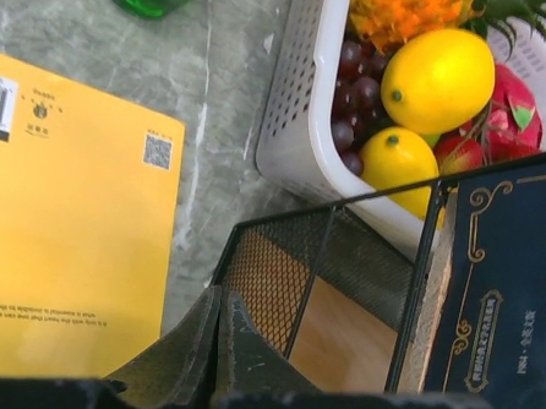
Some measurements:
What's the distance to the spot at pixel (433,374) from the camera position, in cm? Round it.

Roughly 18 centimetres.

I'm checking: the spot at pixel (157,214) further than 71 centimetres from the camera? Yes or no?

No

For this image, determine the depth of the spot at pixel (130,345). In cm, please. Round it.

Its depth is about 26 centimetres.

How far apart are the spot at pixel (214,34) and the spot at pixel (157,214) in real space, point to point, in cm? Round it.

About 15 centimetres, straight-line.

